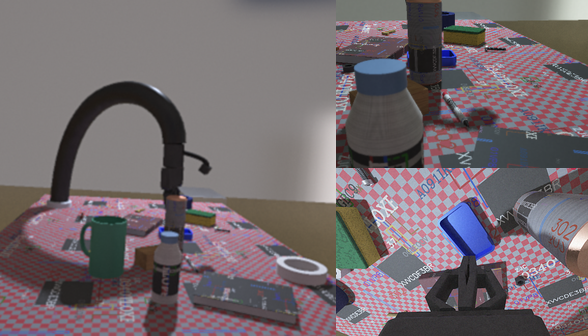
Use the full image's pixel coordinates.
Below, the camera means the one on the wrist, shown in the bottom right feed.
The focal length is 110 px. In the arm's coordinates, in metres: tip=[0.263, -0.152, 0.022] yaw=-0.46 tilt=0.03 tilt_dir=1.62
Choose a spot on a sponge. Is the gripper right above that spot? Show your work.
Sponge: at (346, 239)
Going straight down, the gripper lands at: (471, 242)
Error right in the image ~ -0.186 m
Error up in the image ~ 0.024 m
Image right, in the arm's axes = (cos(yaw), sin(yaw)) = (cos(-0.46), sin(-0.46)) = (0.896, -0.444)
Image up, in the arm's axes = (-sin(yaw), cos(yaw)) = (0.444, 0.896)
Move = error right * image right + error up * image up = -0.186 * (0.896, -0.444) + 0.024 * (0.444, 0.896) = (-0.156, 0.104) m
New position = tip + move = (0.263, -0.152) + (-0.156, 0.104) = (0.107, -0.048) m
Distance to move = sqrt((-0.156)**2 + 0.104**2) = 0.187 m
Lined up (within 0.02 m)? 0.187 >= 0.02, so no
